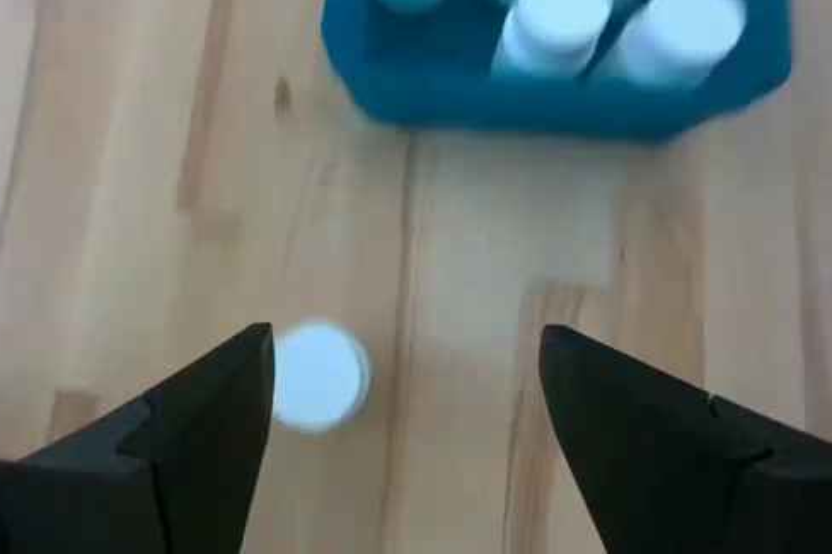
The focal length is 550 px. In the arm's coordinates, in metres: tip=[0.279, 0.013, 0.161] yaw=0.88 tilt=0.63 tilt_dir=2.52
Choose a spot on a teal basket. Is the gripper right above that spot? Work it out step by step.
Teal basket: at (391, 41)
Going straight down, the gripper lands at: (399, 385)
Error right in the picture ≈ -0.001 m
Error up in the picture ≈ 0.178 m
Picture right, in the arm's axes = (cos(yaw), sin(yaw)) = (cos(0.88), sin(0.88)) = (0.637, 0.771)
Picture up, in the arm's axes = (-sin(yaw), cos(yaw)) = (-0.771, 0.637)
Move = error right * picture right + error up * picture up = -0.001 * (0.637, 0.771) + 0.178 * (-0.771, 0.637) = (-0.138, 0.113) m
Goal = tip + move = (0.279, 0.013) + (-0.138, 0.113) = (0.141, 0.126) m
Distance to move = sqrt((-0.138)^2 + 0.113^2) = 0.178 m
Lined up (within 0.02 m)? 0.178 >= 0.02, so no
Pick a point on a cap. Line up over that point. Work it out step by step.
Cap: at (323, 360)
Going straight down, the gripper lands at: (399, 385)
Error right in the picture ≈ -0.028 m
Error up in the picture ≈ 0.005 m
Picture right, in the arm's axes = (cos(yaw), sin(yaw)) = (cos(0.88), sin(0.88)) = (0.637, 0.771)
Picture up, in the arm's axes = (-sin(yaw), cos(yaw)) = (-0.771, 0.637)
Move = error right * picture right + error up * picture up = -0.028 * (0.637, 0.771) + 0.005 * (-0.771, 0.637) = (-0.022, -0.018) m
Goal = tip + move = (0.279, 0.013) + (-0.022, -0.018) = (0.257, -0.005) m
Distance to move = sqrt((-0.022)^2 + (-0.018)^2) = 0.028 m
Lined up to begin with (within 0.02 m)? 0.028 >= 0.02, so no
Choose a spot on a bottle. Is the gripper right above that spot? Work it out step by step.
Bottle: at (556, 17)
Going straight down, the gripper lands at: (399, 385)
Error right in the picture ≈ 0.063 m
Error up in the picture ≈ 0.135 m
Picture right, in the arm's axes = (cos(yaw), sin(yaw)) = (cos(0.88), sin(0.88)) = (0.637, 0.771)
Picture up, in the arm's axes = (-sin(yaw), cos(yaw)) = (-0.771, 0.637)
Move = error right * picture right + error up * picture up = 0.063 * (0.637, 0.771) + 0.135 * (-0.771, 0.637) = (-0.064, 0.135) m
Goal = tip + move = (0.279, 0.013) + (-0.064, 0.135) = (0.215, 0.148) m
Distance to move = sqrt((-0.064)^2 + 0.135^2) = 0.149 m
Lined up (within 0.02 m)? 0.149 >= 0.02, so no
